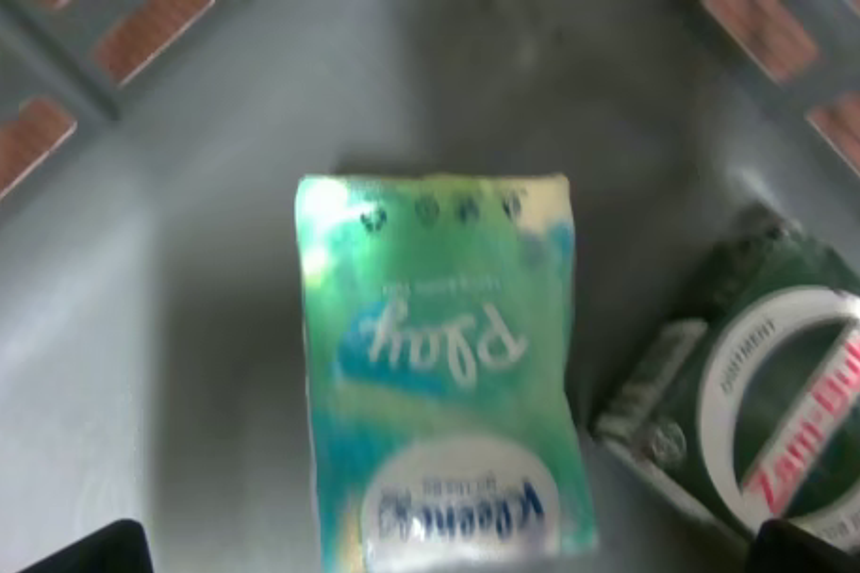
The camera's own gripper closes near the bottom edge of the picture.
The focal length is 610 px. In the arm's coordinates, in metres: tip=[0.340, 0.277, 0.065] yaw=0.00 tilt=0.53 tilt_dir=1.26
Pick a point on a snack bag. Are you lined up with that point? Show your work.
Snack bag: at (434, 255)
Going straight down, the gripper lands at: (425, 532)
Offset right in the image ≈ 0.001 m
Offset up in the image ≈ 0.050 m
Image right, in the arm's axes = (cos(yaw), sin(yaw)) = (cos(0.00), sin(0.00)) = (1.000, 0.000)
Image up, in the arm's axes = (-sin(yaw), cos(yaw)) = (0.000, 1.000)
Move = offset right × image right + offset up × image up = 0.001 × (1.000, 0.000) + 0.050 × (0.000, 1.000) = (0.001, 0.050) m
Goal = tip + move = (0.340, 0.277) + (0.001, 0.050) = (0.341, 0.327) m
Distance to move = √(0.001² + 0.050²) = 0.050 m
Lined up (within 0.02 m)? 0.050 ≥ 0.02, so no
